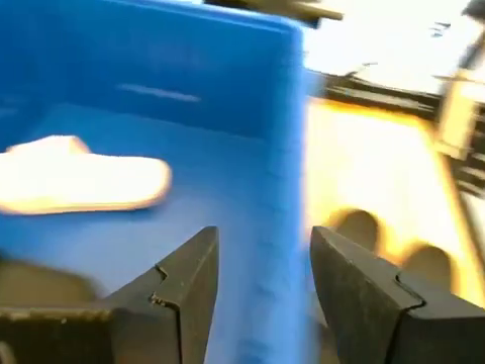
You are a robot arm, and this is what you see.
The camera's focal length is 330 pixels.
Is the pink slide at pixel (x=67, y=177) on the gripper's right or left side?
left
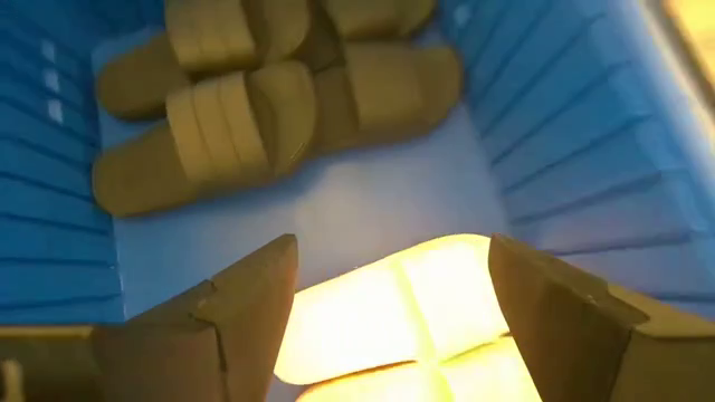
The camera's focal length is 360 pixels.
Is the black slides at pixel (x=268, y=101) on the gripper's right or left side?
left
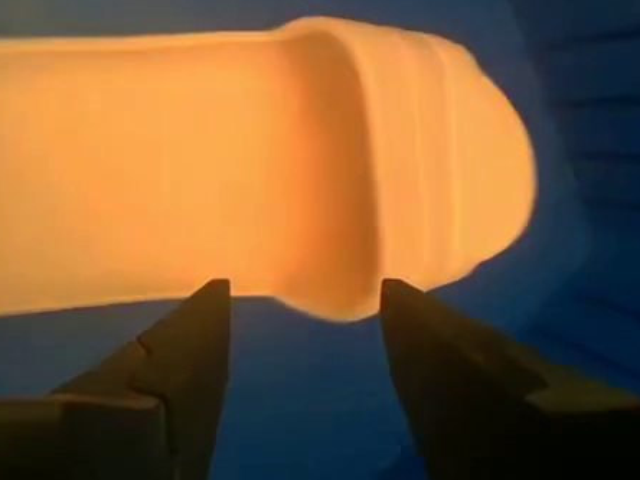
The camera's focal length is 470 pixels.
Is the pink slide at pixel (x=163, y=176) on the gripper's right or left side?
left
